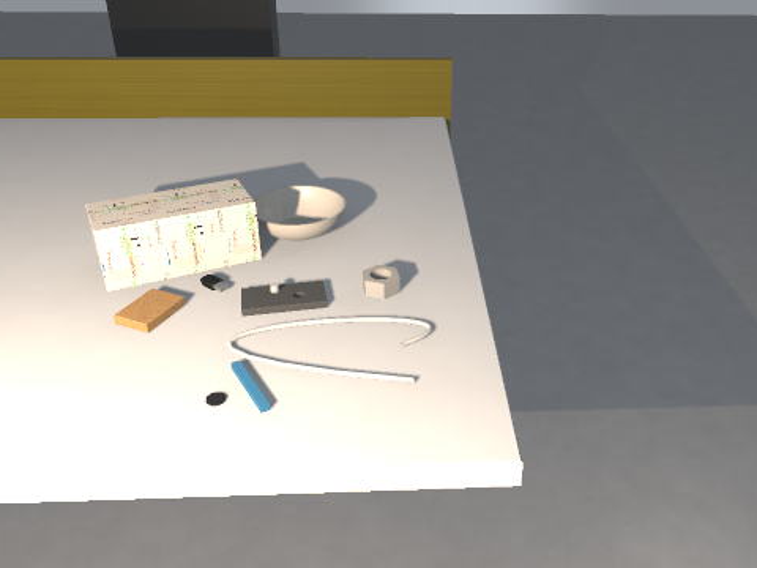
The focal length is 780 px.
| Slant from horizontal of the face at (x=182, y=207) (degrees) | 1 |
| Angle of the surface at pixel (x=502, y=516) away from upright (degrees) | 90 |
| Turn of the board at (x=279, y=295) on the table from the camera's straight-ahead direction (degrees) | 82 |
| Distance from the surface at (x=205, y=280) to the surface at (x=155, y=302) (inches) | 2.6 |
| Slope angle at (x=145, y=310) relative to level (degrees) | 0 |
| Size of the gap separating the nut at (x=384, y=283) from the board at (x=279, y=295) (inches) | 1.7 |
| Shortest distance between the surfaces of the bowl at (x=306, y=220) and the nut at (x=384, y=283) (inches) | 4.1 |
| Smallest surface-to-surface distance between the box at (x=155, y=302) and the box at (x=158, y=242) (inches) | 1.2 |
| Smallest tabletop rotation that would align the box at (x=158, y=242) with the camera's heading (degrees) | 67 |
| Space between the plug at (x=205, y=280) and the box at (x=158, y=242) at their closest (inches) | 0.9 |
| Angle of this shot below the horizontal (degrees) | 31 |
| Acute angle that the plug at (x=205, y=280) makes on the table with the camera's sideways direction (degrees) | 40 |
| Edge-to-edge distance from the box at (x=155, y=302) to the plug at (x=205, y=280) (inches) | 1.4 |
